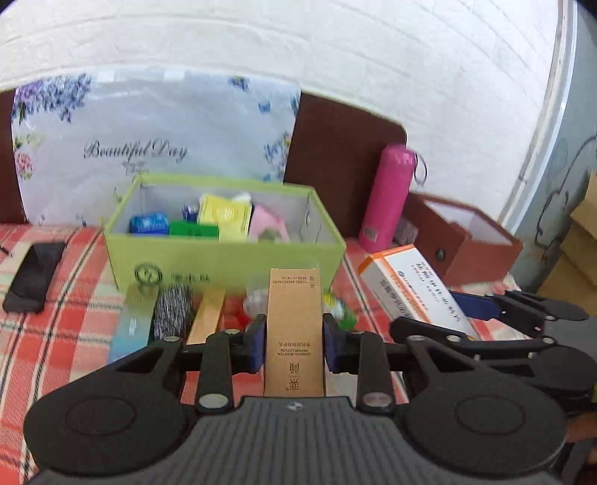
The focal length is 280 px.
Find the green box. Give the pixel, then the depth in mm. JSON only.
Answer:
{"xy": [224, 257], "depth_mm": 292}

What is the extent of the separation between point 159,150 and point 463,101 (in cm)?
58.1

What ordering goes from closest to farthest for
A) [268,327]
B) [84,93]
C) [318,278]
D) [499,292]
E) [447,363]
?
[447,363] < [268,327] < [318,278] < [84,93] < [499,292]

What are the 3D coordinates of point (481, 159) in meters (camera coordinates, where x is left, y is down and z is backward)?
(-0.454, -0.227, -0.535)

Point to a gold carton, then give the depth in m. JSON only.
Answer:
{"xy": [207, 317], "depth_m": 0.268}

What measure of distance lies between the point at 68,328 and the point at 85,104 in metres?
0.31

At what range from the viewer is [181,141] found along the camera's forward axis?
35.6 cm

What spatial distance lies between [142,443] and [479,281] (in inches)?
24.20

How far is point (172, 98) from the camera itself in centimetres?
31.5

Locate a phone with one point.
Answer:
(34, 276)

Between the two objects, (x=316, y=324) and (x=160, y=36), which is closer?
(x=316, y=324)

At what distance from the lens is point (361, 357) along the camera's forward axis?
0.08 m

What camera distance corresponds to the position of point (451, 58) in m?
0.37

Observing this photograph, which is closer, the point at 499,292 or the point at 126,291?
the point at 126,291

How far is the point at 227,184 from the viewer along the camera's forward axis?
400 mm

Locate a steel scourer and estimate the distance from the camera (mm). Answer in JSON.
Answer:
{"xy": [174, 310], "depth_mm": 257}

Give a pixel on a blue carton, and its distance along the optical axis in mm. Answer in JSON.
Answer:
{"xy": [133, 325], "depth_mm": 239}

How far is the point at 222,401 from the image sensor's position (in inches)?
2.32

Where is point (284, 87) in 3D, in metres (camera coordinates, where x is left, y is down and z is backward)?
(0.015, -0.239, -0.352)

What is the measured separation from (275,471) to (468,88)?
2.135ft

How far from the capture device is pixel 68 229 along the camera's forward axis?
0.35 m

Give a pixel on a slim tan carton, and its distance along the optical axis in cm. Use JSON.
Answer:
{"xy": [294, 328], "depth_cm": 13.5}

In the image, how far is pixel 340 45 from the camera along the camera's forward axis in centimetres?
34.1
